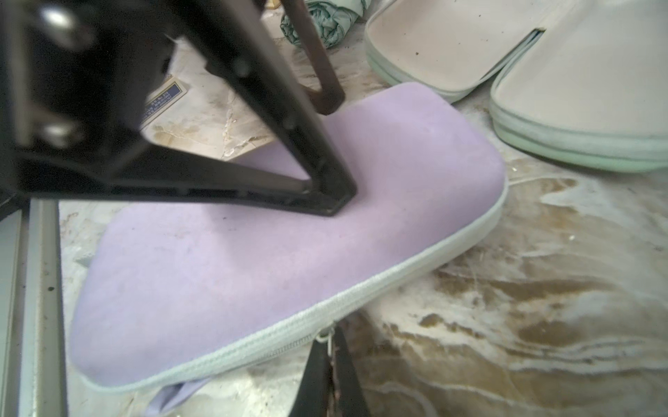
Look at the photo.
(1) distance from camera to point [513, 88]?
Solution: Depth: 14.4 cm.
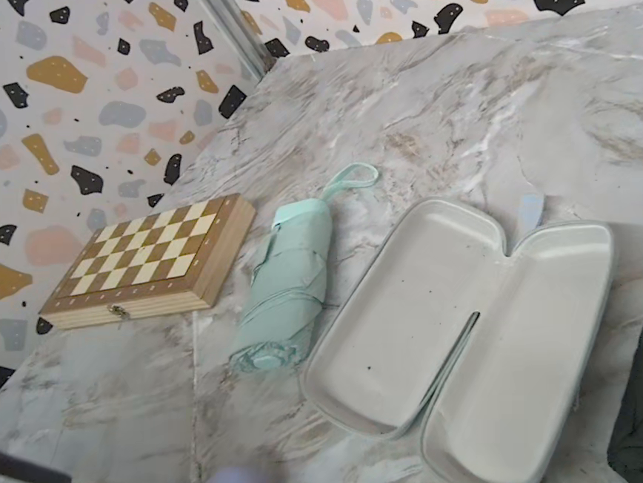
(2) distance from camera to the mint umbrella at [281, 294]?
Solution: Depth: 41.3 cm.
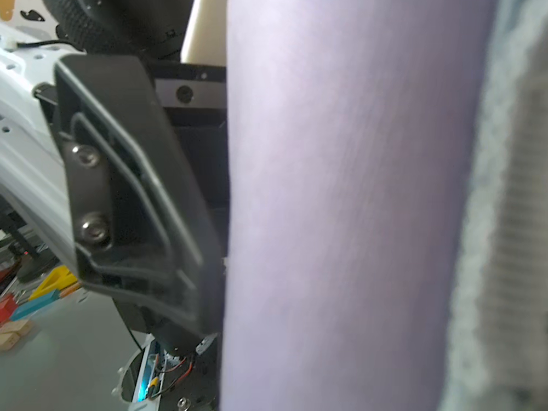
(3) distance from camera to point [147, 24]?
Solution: Depth: 17.7 cm.
